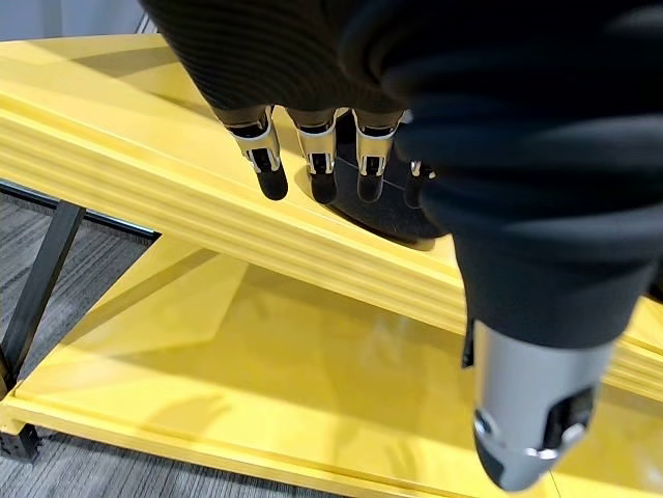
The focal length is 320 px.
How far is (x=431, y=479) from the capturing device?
49.3cm

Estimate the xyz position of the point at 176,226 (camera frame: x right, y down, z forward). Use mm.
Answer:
(-102, -26, 205)

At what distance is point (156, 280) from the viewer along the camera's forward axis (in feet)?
1.903

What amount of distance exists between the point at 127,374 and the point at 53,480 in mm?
215

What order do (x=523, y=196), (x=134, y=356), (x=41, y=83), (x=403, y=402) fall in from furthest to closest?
(x=403, y=402) > (x=134, y=356) > (x=41, y=83) > (x=523, y=196)

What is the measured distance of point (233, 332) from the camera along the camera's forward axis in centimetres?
55.5

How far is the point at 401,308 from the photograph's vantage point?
0.790 ft

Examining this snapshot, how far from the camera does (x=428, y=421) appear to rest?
559mm

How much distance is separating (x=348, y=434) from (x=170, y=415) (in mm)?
252

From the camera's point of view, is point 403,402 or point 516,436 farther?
point 403,402

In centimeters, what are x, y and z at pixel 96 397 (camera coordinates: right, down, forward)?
(-31.1, 16.7, 41.7)

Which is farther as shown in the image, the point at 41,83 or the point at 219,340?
the point at 219,340

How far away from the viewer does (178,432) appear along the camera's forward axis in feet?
1.378

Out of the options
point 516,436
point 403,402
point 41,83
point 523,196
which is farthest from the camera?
point 403,402

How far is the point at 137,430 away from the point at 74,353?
0.146 meters

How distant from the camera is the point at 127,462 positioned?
0.521 metres

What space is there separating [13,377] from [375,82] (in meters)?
0.541

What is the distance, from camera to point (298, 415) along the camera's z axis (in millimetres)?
486

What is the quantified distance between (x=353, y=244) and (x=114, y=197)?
0.481 feet

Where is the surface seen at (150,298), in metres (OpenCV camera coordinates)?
(-0.318, 0.051, 0.549)

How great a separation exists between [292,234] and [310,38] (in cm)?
14.6

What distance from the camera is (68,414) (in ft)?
1.290

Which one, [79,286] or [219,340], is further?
[79,286]
